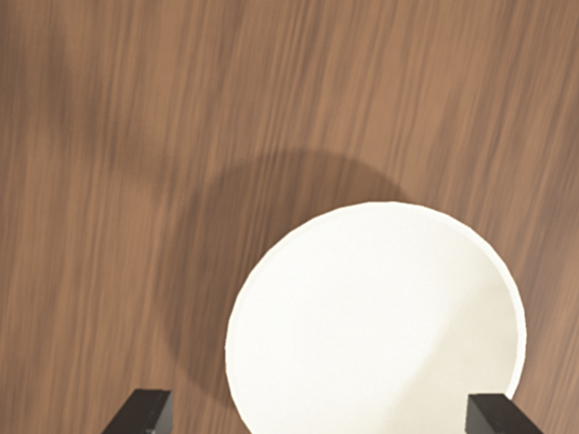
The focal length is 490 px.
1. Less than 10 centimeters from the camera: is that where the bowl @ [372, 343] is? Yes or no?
no
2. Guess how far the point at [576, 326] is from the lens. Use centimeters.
23 centimeters
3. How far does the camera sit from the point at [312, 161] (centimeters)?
21 centimeters
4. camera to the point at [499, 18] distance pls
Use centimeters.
20 centimeters
